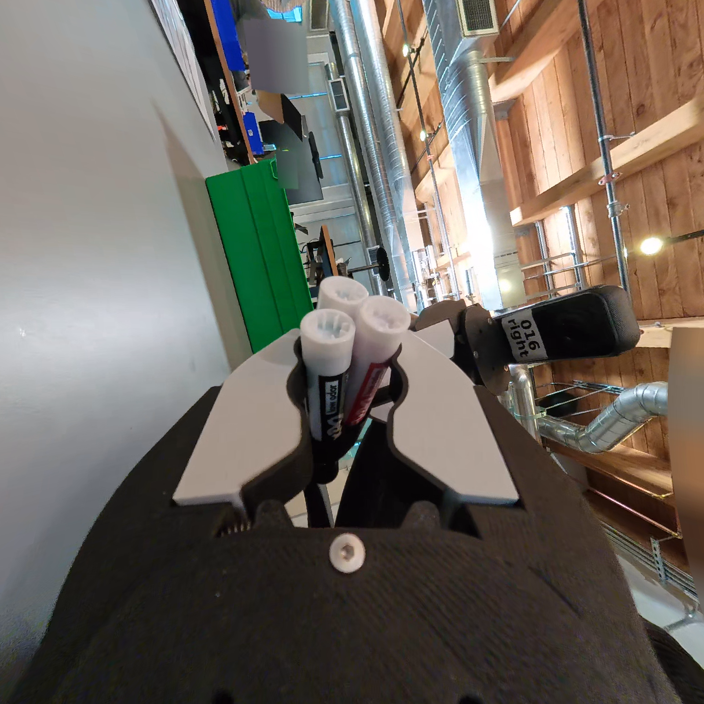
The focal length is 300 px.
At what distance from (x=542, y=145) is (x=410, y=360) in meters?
3.98

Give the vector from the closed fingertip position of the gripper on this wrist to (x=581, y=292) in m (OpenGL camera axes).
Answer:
(0.147, 0.029, -0.043)

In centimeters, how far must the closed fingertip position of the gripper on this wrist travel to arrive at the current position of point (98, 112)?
19.0

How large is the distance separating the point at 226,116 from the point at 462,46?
2022mm

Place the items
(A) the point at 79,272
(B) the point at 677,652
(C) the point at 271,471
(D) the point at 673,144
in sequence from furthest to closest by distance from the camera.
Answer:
(D) the point at 673,144 > (B) the point at 677,652 > (A) the point at 79,272 > (C) the point at 271,471

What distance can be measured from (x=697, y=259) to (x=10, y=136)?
10.417 feet

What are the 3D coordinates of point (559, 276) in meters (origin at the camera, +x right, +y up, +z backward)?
(2.198, 0.803, -3.131)

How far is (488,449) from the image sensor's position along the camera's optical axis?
0.07 meters

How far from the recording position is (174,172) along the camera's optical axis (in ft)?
0.91

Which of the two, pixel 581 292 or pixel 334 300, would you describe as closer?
pixel 334 300

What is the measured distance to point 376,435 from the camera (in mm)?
331

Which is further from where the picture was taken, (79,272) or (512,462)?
(79,272)

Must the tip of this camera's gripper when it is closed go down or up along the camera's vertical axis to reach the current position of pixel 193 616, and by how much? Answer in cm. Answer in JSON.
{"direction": "down", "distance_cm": 4.7}

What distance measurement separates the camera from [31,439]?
0.271 feet

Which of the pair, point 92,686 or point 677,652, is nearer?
point 92,686

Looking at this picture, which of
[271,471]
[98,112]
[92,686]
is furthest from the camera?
[98,112]

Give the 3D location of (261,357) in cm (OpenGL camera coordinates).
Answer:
(-3.2, -0.2, -10.5)

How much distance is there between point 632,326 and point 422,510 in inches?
7.85

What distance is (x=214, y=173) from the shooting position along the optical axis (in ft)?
1.64

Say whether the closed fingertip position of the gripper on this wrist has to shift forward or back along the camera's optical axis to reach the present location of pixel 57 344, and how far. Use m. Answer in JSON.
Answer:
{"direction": "back", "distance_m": 0.045}

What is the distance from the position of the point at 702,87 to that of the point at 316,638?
3246mm

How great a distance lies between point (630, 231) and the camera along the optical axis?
7.763ft

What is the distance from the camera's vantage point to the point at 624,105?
2214 mm

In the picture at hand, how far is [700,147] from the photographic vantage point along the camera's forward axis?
1.87 meters

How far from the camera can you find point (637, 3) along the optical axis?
6.611 feet

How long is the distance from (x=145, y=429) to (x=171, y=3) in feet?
2.44

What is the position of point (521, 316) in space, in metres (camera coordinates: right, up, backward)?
(0.131, 0.028, -0.228)
